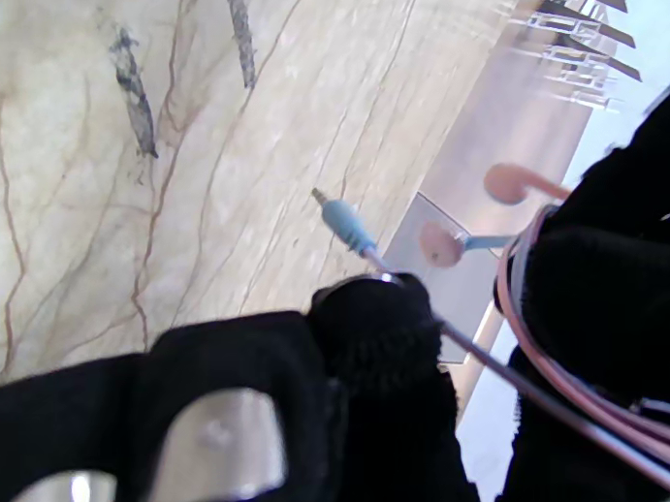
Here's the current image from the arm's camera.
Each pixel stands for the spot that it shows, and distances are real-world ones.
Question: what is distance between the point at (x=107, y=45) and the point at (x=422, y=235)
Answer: 433 mm

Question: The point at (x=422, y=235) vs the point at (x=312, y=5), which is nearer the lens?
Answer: The point at (x=312, y=5)

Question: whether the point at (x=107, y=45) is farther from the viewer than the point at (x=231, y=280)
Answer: No

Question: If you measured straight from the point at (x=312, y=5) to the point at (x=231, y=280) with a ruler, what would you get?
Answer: 132 mm

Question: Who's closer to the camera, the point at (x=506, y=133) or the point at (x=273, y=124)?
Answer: The point at (x=273, y=124)

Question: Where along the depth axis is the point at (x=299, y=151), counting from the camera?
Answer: 279 mm

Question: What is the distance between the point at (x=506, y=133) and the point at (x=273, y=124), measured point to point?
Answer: 448 mm

